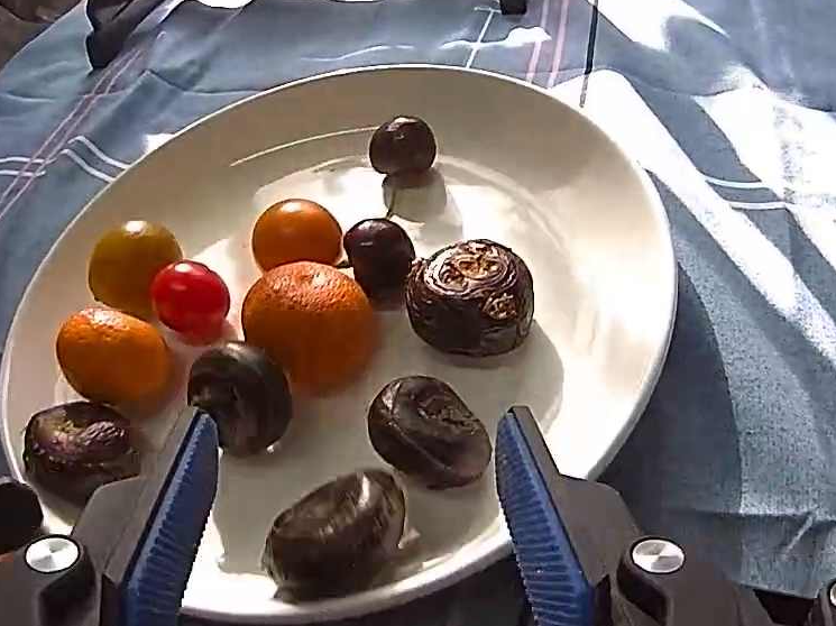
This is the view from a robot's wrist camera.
If a vertical line swept across the image from left to right, which would it hit last: the dark brown fruit at (469, 297) or the large orange at (308, 313)?
Answer: The dark brown fruit.
Would the claim 'the large orange at (308, 313) sits to the left of the dark brown fruit at (469, 297) from the camera's view' be accurate?
Answer: Yes.
